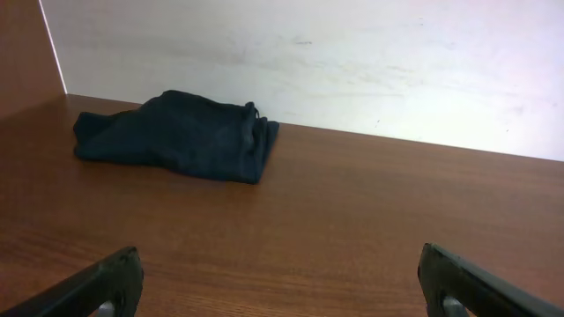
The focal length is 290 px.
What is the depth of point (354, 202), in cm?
41.1
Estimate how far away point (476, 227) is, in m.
0.391
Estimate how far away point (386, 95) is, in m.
0.582
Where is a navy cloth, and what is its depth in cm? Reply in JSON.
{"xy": [198, 136], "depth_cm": 45.3}
